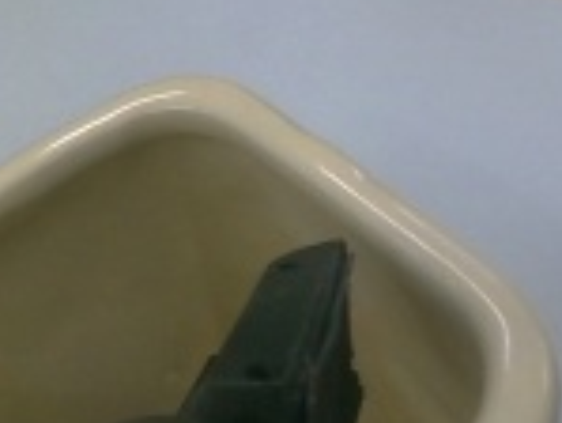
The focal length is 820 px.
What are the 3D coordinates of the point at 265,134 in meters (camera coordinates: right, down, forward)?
(-0.002, -0.011, 0.117)

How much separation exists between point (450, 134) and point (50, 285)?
0.146m

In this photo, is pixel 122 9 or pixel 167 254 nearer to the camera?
pixel 167 254

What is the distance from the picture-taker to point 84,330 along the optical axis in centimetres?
14.5

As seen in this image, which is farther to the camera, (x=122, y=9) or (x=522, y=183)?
(x=122, y=9)

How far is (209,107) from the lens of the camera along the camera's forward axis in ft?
0.409

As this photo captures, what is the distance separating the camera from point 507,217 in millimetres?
223

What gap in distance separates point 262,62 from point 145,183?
0.538ft

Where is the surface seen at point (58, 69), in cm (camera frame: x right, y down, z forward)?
(-7.7, -5.0, 31.4)

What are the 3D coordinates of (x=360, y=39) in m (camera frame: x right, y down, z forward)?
(0.028, -0.059, 0.286)

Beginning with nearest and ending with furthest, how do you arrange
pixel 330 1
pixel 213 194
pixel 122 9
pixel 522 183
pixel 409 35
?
pixel 213 194 < pixel 522 183 < pixel 409 35 < pixel 330 1 < pixel 122 9

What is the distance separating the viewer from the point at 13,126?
0.299 metres

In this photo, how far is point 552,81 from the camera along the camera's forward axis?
0.252m

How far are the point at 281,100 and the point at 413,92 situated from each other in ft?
0.143

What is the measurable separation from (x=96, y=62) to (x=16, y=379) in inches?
7.82

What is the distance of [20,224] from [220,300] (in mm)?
35

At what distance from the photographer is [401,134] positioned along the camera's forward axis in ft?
0.830

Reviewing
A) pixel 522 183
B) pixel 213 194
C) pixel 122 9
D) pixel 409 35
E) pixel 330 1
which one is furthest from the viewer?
pixel 122 9

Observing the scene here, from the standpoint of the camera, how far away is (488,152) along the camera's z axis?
239 millimetres

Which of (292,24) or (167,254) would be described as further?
(292,24)

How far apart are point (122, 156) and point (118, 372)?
3.9 cm

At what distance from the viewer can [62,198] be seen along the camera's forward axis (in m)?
0.130

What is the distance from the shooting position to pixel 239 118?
12.3 centimetres
